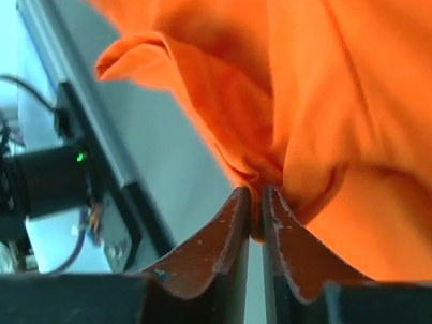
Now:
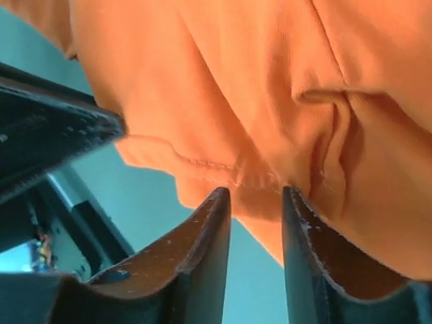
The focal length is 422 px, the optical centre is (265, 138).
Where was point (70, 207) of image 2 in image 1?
[121, 185]
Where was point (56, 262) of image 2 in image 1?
[102, 230]
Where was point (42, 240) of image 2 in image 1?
[93, 208]
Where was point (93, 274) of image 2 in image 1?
[134, 246]
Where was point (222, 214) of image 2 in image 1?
on the gripper
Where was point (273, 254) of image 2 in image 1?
hidden
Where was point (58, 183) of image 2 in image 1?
[115, 160]
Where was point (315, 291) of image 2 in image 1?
on the gripper
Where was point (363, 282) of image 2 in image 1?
on the gripper
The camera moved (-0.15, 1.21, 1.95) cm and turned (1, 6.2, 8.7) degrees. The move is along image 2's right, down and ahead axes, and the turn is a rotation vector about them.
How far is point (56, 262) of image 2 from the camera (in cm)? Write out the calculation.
Same point in image 1: (102, 230)
Lens distortion: small
Corrected for the turn = (102, 230) rotated by (-1, -6.2, -8.7) degrees = (64, 271)
Parallax in y = 271 - 262 = 9 px, too small to triangulate
Depth by eye ~ 36.6 cm
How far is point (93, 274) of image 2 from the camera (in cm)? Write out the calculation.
Same point in image 1: (134, 246)
Lens distortion: small
Corrected for the turn = (134, 246) rotated by (-1, -6.2, -8.7) degrees = (101, 281)
Parallax in x = 101 - 93 = 8 px, too small to triangulate
Depth by eye ~ 31.5 cm
